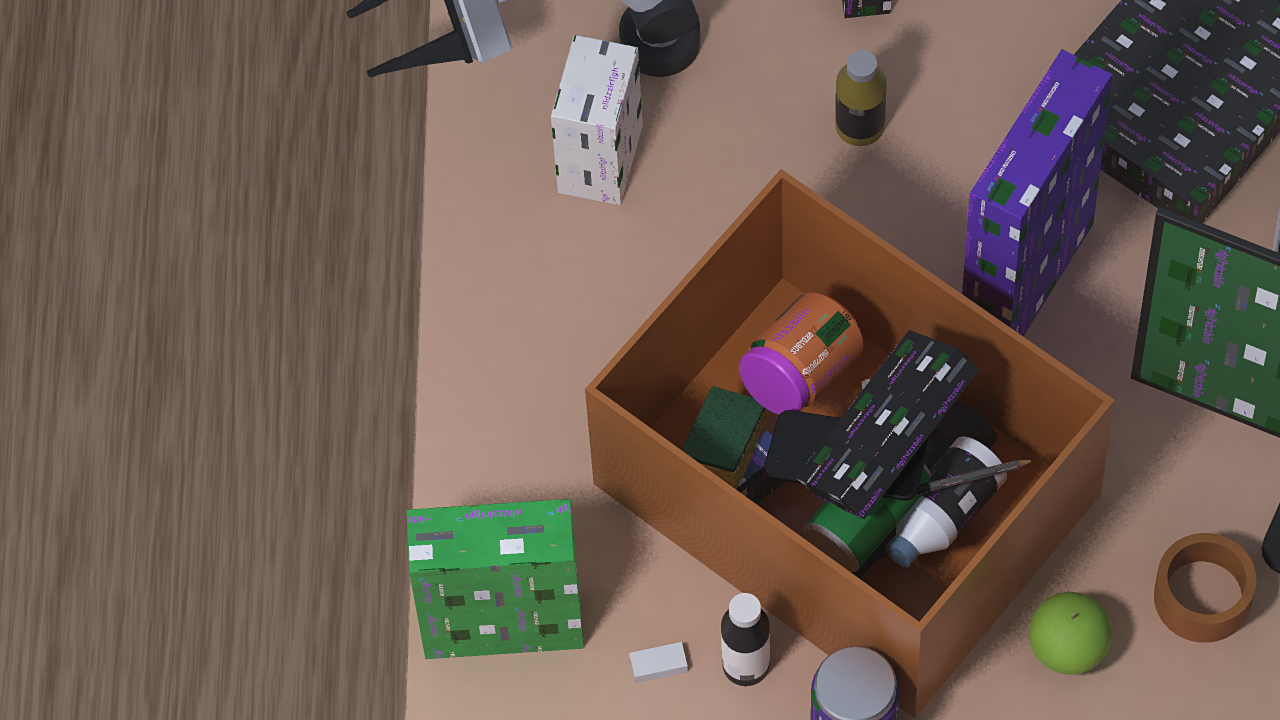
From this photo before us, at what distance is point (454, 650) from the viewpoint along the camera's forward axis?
14.902 ft

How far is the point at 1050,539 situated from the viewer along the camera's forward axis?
454.5 centimetres

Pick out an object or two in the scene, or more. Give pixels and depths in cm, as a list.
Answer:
- jar [801, 353]: 449.7 cm
- pencil [971, 476]: 448.3 cm

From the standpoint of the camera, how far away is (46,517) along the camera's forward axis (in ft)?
17.943

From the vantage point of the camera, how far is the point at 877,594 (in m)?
4.337

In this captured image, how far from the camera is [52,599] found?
5.424m

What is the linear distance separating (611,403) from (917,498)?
309 mm

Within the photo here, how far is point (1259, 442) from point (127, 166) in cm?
163.9

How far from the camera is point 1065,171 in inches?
176.41

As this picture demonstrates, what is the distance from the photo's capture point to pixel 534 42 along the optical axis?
15.923 ft

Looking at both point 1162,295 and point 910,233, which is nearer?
point 1162,295

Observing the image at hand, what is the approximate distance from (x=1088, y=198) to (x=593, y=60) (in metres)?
0.510

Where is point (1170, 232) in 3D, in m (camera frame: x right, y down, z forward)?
(0.480, -0.115, 4.242)

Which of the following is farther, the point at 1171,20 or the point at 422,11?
the point at 422,11

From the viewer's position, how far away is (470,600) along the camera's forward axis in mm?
4433

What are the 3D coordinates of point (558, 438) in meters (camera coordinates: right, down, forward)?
(-0.081, 0.078, 4.657)

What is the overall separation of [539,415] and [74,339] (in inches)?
42.09

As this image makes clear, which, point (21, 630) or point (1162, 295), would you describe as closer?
point (1162, 295)
